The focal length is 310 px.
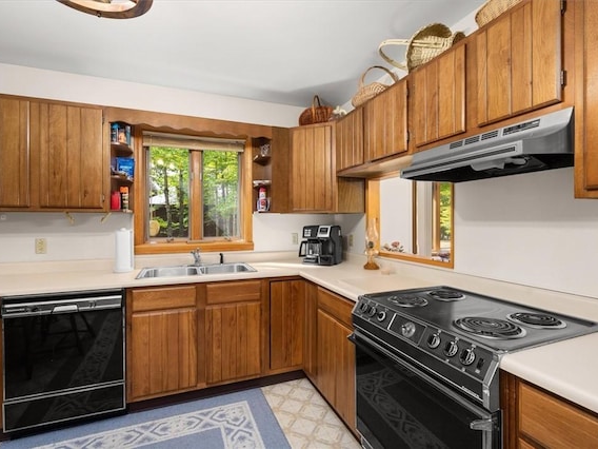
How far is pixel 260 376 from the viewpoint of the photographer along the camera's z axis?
8.23 feet

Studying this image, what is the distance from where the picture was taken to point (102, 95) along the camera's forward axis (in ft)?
8.80

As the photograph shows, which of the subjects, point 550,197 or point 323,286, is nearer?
point 550,197

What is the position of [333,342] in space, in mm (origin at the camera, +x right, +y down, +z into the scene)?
(226, 767, 2052)

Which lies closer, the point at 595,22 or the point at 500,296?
the point at 595,22

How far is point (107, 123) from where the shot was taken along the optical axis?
2451 millimetres

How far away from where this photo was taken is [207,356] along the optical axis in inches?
92.9

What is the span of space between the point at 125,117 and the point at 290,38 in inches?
56.2

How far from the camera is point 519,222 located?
1563 mm

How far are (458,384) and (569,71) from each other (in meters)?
1.14

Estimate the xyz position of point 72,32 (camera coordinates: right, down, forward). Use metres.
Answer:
(-1.45, -1.23, 2.04)

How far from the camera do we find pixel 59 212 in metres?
2.40

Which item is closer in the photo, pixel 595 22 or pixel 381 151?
pixel 595 22

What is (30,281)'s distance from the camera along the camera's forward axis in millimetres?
2138

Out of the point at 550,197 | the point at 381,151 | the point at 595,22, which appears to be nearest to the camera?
the point at 595,22

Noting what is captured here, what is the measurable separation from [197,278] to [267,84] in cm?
178

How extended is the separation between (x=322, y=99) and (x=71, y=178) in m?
2.28

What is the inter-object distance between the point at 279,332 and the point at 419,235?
1.34 metres

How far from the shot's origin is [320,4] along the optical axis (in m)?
1.77

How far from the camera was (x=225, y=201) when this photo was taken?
128 inches

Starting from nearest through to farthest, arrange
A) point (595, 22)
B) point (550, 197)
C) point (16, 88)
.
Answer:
point (595, 22) → point (550, 197) → point (16, 88)

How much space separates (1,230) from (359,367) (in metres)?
2.77

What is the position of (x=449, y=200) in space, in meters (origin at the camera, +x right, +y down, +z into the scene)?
(0.97, -0.15, 2.01)
